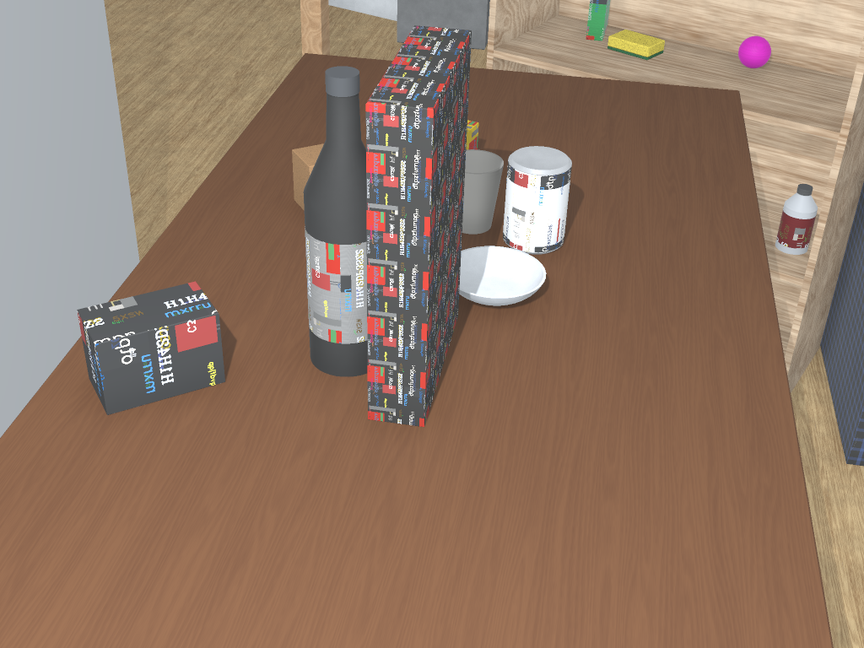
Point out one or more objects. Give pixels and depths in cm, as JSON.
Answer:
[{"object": "bowl", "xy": [499, 275], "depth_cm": 126.0}]

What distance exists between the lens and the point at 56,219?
5.960ft

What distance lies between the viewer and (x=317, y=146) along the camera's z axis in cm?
138.2

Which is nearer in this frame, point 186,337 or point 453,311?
point 186,337

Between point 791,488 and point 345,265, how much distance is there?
1.470 ft

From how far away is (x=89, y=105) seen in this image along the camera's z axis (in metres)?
1.883

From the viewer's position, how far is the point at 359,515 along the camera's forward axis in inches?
36.60

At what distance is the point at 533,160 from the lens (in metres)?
1.272

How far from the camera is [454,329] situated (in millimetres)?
1172

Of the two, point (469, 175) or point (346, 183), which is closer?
point (346, 183)

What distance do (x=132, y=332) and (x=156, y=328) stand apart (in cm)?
2.2

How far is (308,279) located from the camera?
1.062 m

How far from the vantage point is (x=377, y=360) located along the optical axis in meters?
0.999

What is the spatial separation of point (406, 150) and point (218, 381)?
335 mm

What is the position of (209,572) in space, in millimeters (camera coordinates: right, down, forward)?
(-176, 196, 871)

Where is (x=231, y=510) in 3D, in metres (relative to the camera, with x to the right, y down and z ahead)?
(-0.169, 0.158, 0.931)

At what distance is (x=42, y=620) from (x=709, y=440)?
596 millimetres

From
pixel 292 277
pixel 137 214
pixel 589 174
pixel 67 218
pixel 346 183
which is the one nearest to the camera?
pixel 346 183
